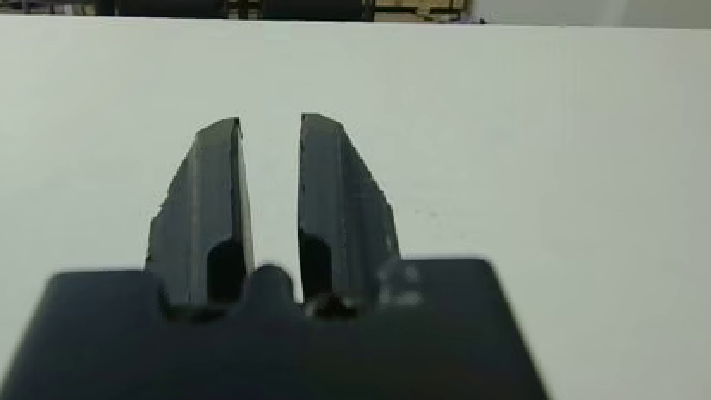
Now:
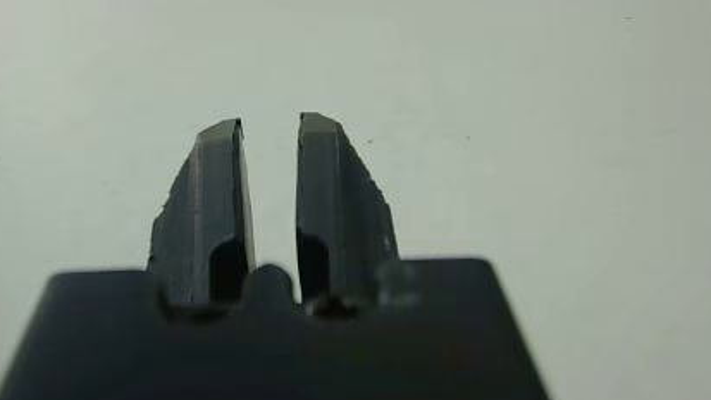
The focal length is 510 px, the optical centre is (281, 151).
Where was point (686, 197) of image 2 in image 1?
[636, 288]
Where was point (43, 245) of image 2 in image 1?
[22, 317]
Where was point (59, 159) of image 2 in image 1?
[38, 219]
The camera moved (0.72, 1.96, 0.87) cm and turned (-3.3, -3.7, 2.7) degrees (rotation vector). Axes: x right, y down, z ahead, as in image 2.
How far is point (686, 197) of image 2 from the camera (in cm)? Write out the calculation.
In image 1: (636, 288)
Lens distortion: small
Without the rotation = (636, 288) rotated by (3.3, 3.7, -2.7) degrees = (688, 245)
Disparity in y = 245 - 197 = 48 px
Pixels from centre = 245 - 151 = 94 px
Depth = (focal length * move down - pixels from centre * move ahead) / disparity = (510 * 1.96 - 94 * 0.87) / 48 = (999.6 - 81.78) / 48 = 917.82 / 48 = 19.1 cm
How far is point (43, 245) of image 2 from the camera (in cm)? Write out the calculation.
In image 1: (22, 317)
Lens distortion: small
Without the rotation = (22, 317) rotated by (3.3, 3.7, -2.7) degrees = (73, 291)
Disparity in y = 291 - 245 = 46 px
Pixels from centre = 291 - 151 = 140 px
Depth = (focal length * move down - pixels from centre * move ahead) / disparity = (510 * 1.96 - 140 * 0.87) / 46 = (999.6 - 121.8) / 46 = 877.8 / 46 = 19.1 cm
